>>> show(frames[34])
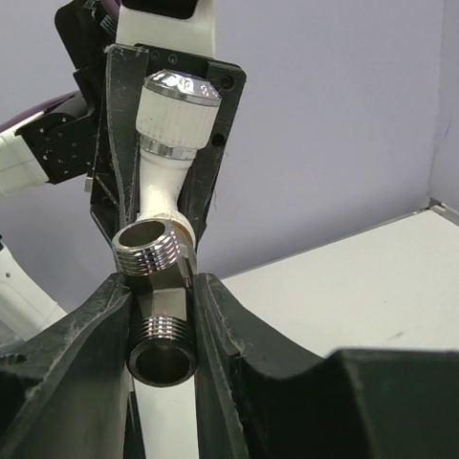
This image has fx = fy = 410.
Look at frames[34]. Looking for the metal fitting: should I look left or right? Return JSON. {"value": "left"}
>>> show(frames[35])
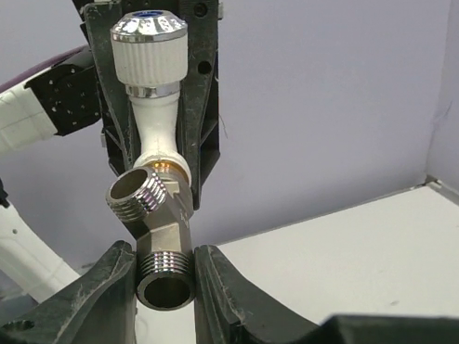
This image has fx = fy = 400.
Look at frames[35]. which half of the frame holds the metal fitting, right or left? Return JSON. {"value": "left"}
